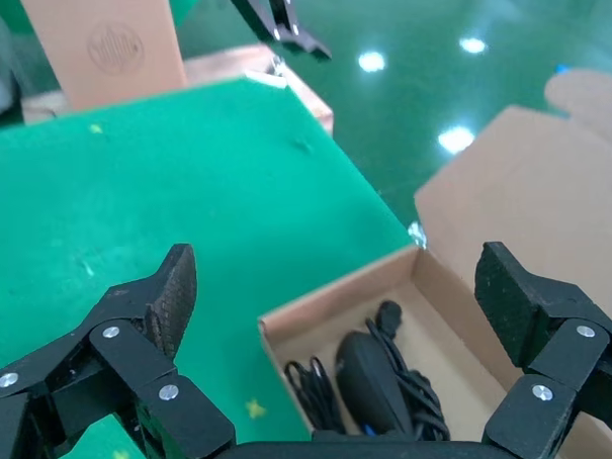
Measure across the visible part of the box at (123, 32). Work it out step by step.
Actual span ≈ 36.2 cm
Edges: (44, 50), (173, 22)
Span in the image = √((173 - 44)² + (50 - 22)²) = 132 px
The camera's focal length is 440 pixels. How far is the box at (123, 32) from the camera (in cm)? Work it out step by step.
Distance = focal length · actual span / span in the image = 440 · 36.2 / 132 = 120.7 cm
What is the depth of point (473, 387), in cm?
39.8
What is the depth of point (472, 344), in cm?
41.5
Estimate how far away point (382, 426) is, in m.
0.33
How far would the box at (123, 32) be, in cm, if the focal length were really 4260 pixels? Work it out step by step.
Distance = focal length · actual span / span in the image = 4260 · 36.2 / 132 = 1168.3 cm
